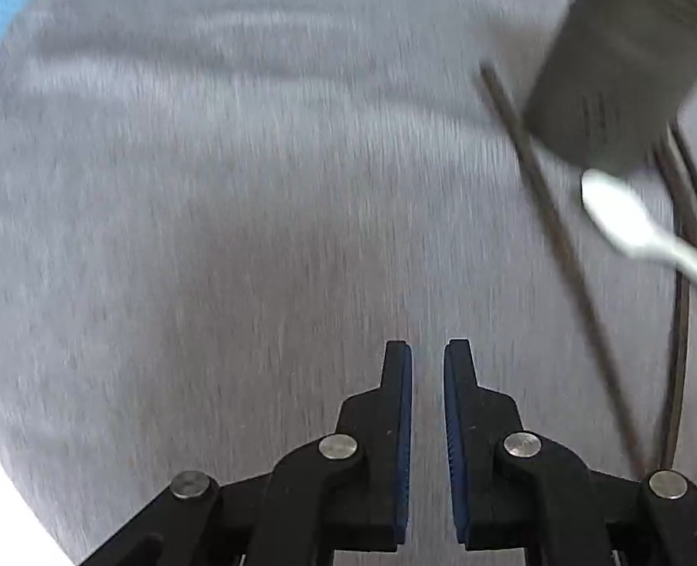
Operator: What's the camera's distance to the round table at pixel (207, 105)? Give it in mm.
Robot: Approx. 210 mm.
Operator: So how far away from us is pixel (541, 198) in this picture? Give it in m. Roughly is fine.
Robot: Approx. 0.21 m.
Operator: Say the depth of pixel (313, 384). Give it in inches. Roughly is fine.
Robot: Approx. 7 in.
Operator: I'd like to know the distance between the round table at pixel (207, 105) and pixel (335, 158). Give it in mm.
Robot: Approx. 70 mm.
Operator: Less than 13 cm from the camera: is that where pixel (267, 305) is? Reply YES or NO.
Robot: NO.
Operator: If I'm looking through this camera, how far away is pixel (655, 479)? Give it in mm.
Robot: Approx. 64 mm.
